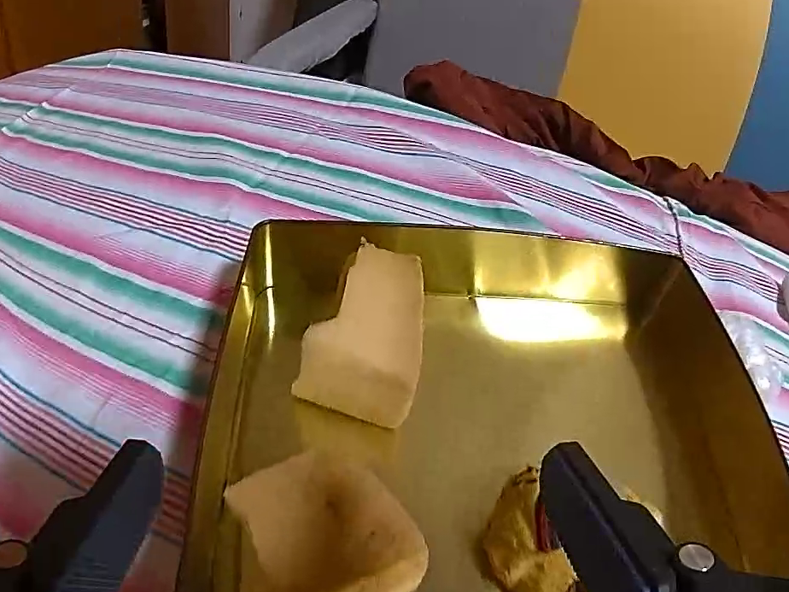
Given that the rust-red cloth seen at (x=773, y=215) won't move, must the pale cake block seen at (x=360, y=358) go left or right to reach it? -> right
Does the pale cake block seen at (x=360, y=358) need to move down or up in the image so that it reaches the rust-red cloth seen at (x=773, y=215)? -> up
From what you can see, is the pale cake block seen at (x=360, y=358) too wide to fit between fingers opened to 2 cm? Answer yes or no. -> yes
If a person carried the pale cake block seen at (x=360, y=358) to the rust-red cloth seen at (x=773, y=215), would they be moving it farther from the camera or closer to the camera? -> farther
